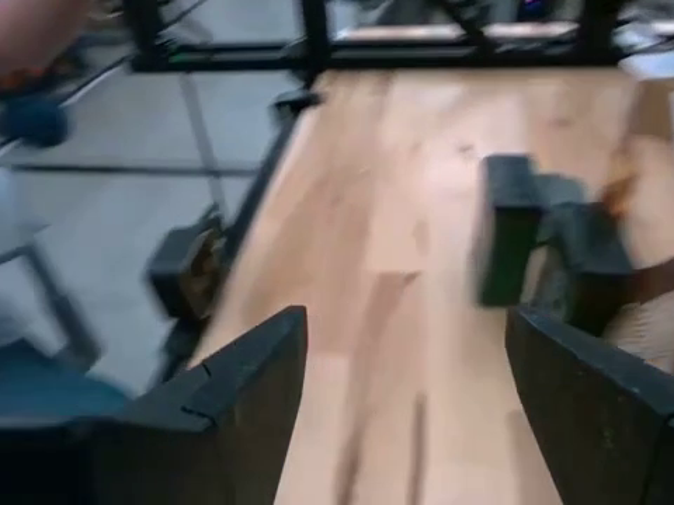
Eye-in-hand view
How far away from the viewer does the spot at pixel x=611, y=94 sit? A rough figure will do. 0.50 meters
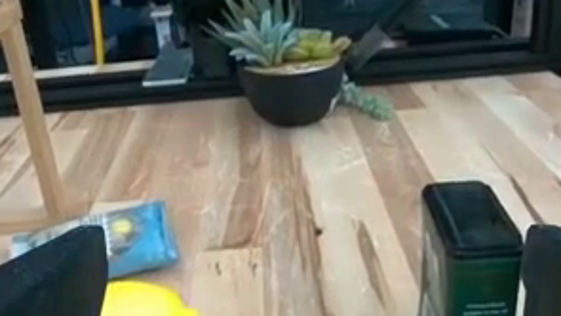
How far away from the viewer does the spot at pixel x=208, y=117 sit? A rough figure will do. 0.67 meters
